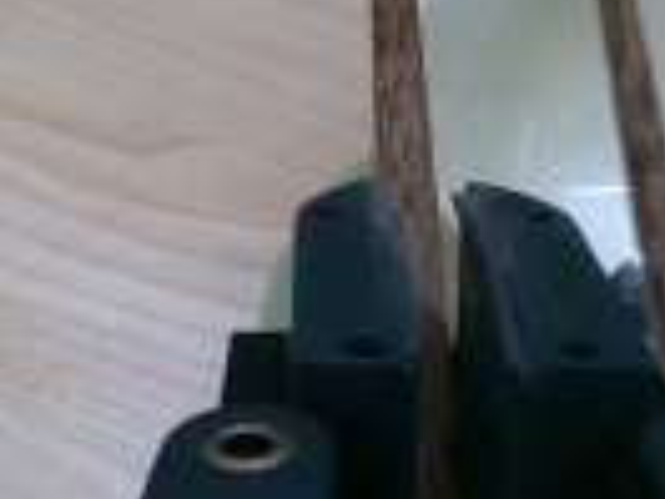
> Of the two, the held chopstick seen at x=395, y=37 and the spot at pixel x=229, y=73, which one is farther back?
The spot at pixel x=229, y=73
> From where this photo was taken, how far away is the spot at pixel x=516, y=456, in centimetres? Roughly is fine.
About 8 centimetres
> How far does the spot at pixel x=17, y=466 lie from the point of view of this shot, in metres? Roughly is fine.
About 0.21 metres
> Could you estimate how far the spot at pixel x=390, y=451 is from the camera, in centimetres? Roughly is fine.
About 8 centimetres
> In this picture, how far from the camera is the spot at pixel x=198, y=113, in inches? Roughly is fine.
About 11 inches
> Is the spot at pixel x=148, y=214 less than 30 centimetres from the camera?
Yes
